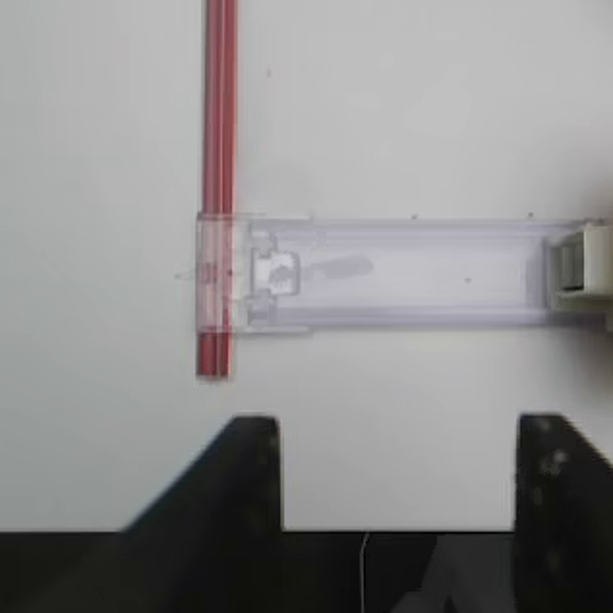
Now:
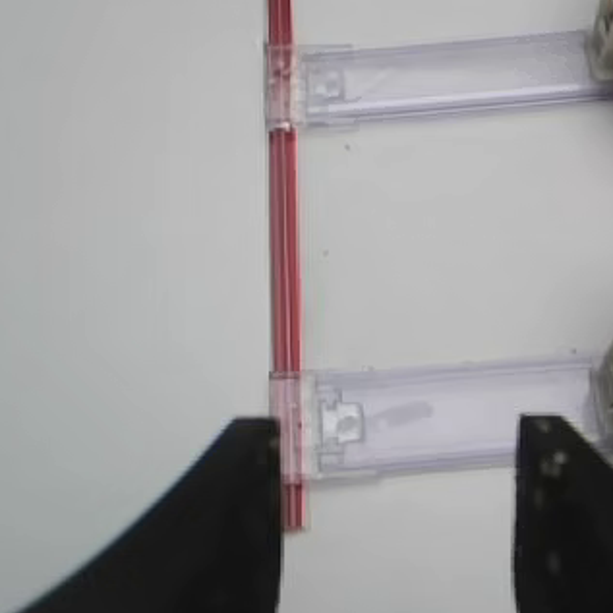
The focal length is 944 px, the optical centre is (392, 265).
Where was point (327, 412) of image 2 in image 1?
[260, 261]
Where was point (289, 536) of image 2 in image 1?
[213, 388]
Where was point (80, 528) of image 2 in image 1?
out of view
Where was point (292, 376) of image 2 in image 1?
[224, 219]
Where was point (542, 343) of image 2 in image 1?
[498, 204]
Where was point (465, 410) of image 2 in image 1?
[408, 271]
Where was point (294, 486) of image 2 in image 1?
[221, 335]
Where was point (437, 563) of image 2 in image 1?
[365, 426]
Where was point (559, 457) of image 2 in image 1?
on the gripper
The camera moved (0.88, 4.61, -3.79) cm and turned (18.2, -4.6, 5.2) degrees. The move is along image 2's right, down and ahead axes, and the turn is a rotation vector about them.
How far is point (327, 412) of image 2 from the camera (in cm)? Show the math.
Same point in image 1: (260, 261)
Lens distortion: small
With the camera's turn undone = (260, 261) rotated by (-18.2, 4.6, -5.2) degrees = (347, 579)
Shift in y = 579 - 412 = 167 px
Pixels from centre = 579 - 265 = 314 px
Depth = (focal length · move down - pixels from centre · move ahead) / shift = (944 · 4.61 - 314 · (-3.79)) / 167 = (4351.84 - (-1190.06)) / 167 = 5541.9 / 167 = 33.2 cm
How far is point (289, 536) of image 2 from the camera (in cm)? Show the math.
Same point in image 1: (213, 388)
Lens distortion: small
With the camera's turn undone = (213, 388) rotated by (-18.2, 4.6, -5.2) degrees = (304, 728)
Shift in y = 728 - 536 = 192 px
Pixels from centre = 728 - 265 = 463 px
Depth = (focal length · move down - pixels from centre · move ahead) / shift = (944 · 4.61 - 463 · (-3.79)) / 192 = (4351.84 - (-1754.77)) / 192 = 6106.61 / 192 = 31.8 cm
